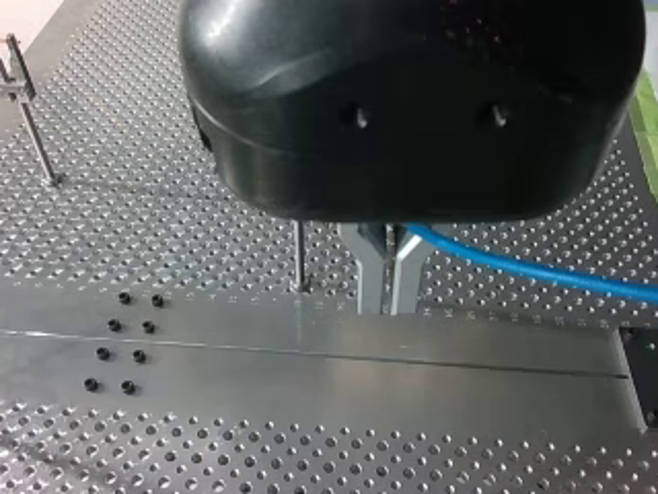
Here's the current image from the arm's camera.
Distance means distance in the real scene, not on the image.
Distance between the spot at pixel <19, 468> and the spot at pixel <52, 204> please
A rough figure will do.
Close to 29 centimetres.
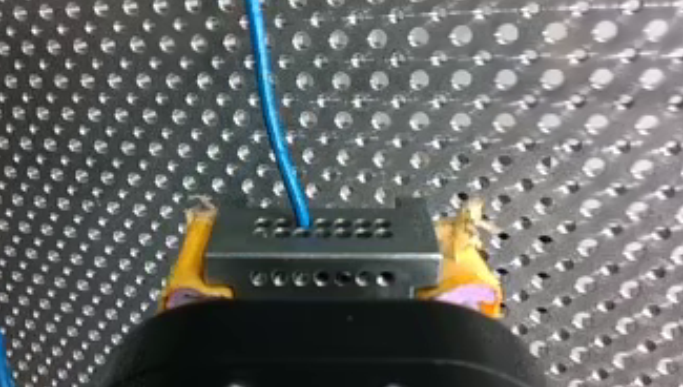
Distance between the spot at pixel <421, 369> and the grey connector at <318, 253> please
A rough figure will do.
Close to 4 centimetres.
